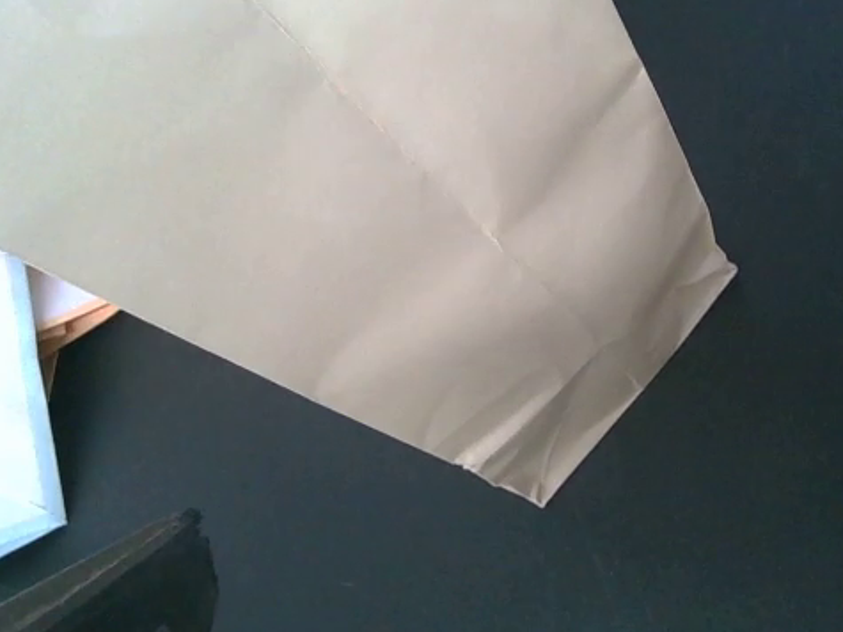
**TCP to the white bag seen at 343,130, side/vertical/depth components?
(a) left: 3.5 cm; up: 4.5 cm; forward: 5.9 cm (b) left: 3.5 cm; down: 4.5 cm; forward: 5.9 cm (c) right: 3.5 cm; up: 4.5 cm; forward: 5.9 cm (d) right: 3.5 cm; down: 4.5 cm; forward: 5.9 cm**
a

